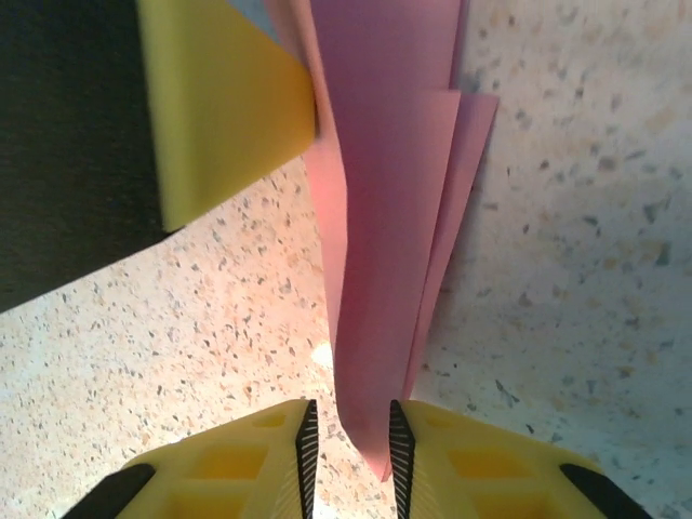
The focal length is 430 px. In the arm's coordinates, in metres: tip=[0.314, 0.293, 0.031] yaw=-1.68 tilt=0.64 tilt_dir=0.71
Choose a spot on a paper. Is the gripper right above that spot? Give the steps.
Paper: at (378, 56)
Going straight down, the gripper lands at: (392, 391)
Gap right in the image ≈ 0.001 m
Gap up in the image ≈ 0.084 m
Image right, in the arm's axes = (cos(yaw), sin(yaw)) = (cos(-1.68), sin(-1.68)) = (-0.109, -0.994)
Image up, in the arm's axes = (-sin(yaw), cos(yaw)) = (0.994, -0.109)
Move = gap right × image right + gap up × image up = 0.001 × (-0.109, -0.994) + 0.084 × (0.994, -0.109) = (0.083, -0.010) m
Target = tip + move = (0.314, 0.293) + (0.083, -0.010) = (0.397, 0.283) m
Length of the move = √(0.083² + (-0.010)²) = 0.084 m
Lined up (within 0.02 m)? 0.084 ≥ 0.02, so no
